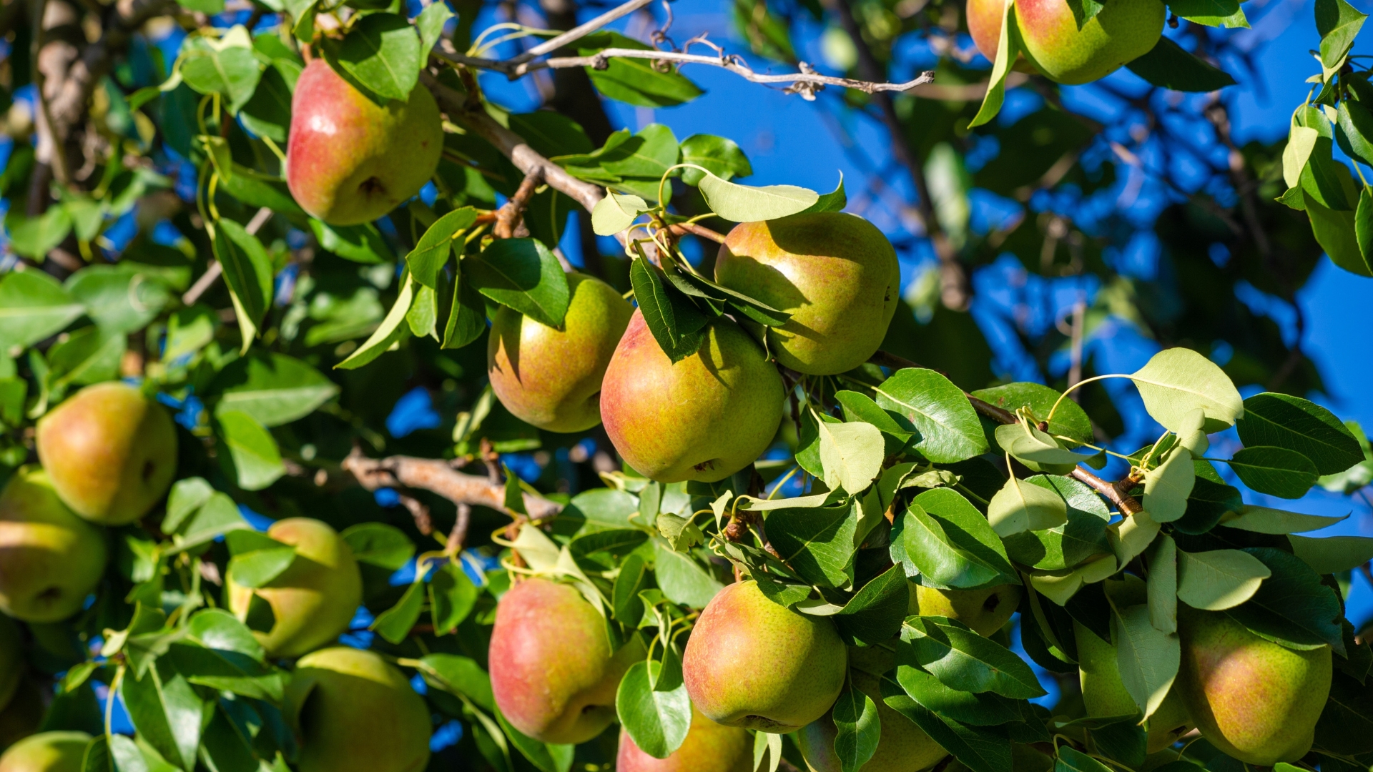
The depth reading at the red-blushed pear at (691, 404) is 587 mm.
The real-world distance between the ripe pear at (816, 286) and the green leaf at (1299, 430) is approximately 192 mm.
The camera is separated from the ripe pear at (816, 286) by 594 mm.
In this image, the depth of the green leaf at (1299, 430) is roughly 601 mm.
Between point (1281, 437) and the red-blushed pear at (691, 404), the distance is 225 mm.
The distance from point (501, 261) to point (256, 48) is 226 mm.
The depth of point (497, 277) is 665 mm.
